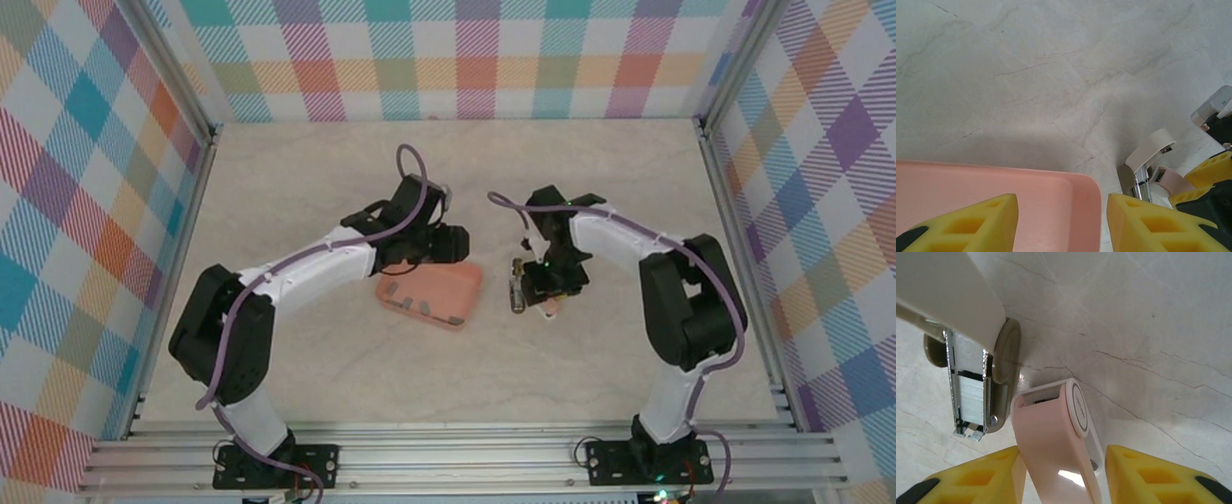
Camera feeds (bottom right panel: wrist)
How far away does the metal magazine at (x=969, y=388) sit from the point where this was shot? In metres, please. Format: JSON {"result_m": 0.085}
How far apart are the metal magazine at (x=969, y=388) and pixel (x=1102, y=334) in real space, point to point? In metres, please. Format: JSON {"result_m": 0.060}
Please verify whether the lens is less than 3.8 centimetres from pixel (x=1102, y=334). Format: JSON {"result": false}
